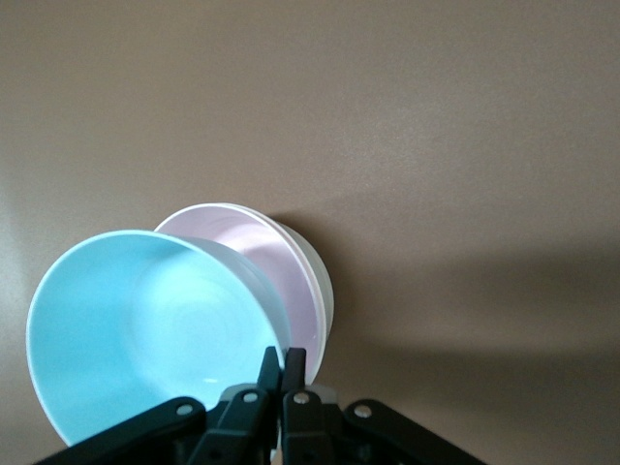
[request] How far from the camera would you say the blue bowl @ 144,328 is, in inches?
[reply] The blue bowl @ 144,328 sits about 7.6 inches away.
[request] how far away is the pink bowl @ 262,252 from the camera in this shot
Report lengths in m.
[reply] That's 0.239 meters.
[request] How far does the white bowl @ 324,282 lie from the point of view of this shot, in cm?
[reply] 21.4 centimeters, roughly.
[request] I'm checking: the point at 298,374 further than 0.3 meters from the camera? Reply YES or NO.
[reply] NO
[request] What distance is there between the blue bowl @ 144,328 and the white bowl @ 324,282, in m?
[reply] Roughly 0.098 meters in a straight line.
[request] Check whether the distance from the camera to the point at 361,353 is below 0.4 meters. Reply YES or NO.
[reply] YES
